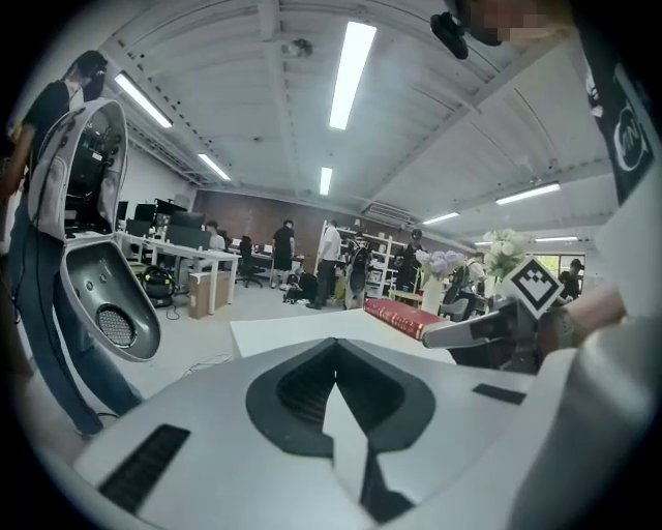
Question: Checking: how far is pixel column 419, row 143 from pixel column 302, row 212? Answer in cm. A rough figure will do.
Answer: About 341 centimetres apart.

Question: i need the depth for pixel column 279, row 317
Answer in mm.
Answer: It's 2140 millimetres away.

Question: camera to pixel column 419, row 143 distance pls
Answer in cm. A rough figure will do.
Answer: Depth: 181 centimetres.

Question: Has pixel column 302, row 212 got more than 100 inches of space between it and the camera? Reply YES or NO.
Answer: YES

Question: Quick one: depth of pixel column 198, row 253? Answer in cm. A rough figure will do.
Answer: Roughly 148 centimetres.

